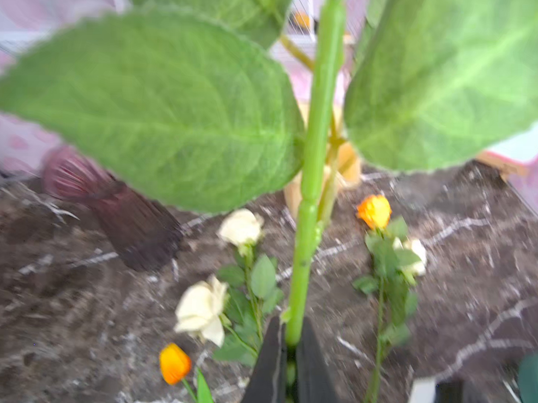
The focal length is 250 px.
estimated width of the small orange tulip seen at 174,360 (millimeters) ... 47
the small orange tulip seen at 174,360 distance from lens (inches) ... 14
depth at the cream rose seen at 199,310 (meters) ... 0.36
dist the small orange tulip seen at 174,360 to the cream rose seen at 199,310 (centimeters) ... 7
